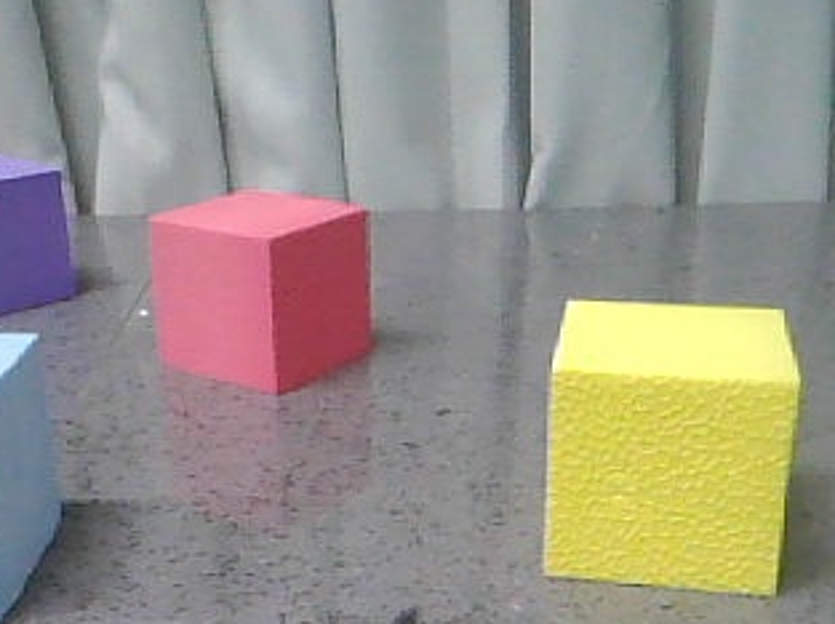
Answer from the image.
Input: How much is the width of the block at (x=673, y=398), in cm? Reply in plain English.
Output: The width of the block at (x=673, y=398) is 5.9 centimetres.
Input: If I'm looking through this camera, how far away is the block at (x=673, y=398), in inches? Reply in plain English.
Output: In this image, the depth of the block at (x=673, y=398) is roughly 12.8 inches.
